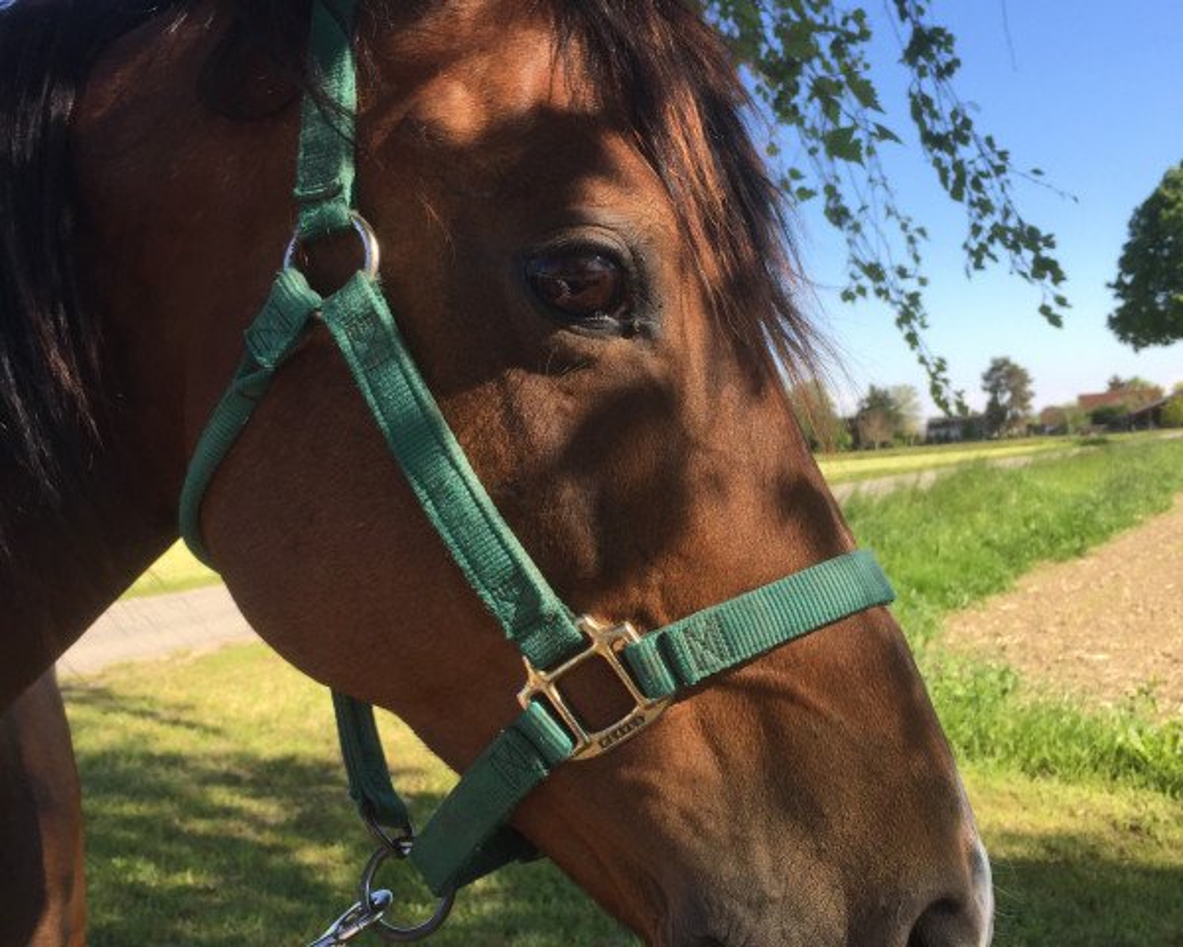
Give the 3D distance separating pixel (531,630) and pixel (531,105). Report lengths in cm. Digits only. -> 23.4
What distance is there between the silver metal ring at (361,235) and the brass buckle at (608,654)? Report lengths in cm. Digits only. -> 21.4
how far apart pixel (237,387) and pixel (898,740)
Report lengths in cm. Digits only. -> 32.9
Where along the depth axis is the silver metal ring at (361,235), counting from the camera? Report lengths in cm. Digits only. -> 63.9
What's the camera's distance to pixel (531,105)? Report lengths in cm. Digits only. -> 64.6
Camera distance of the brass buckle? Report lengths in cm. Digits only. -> 62.0
